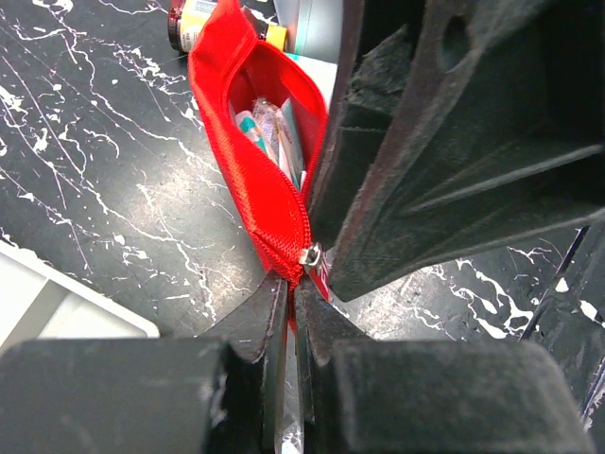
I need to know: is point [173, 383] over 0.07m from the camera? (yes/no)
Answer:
No.
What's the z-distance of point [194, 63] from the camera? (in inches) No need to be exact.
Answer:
6
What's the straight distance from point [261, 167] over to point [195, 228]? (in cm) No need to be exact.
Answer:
18
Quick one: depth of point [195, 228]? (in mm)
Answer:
301
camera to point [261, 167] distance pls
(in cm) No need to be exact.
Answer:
13
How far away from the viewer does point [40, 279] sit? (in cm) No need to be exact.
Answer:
28
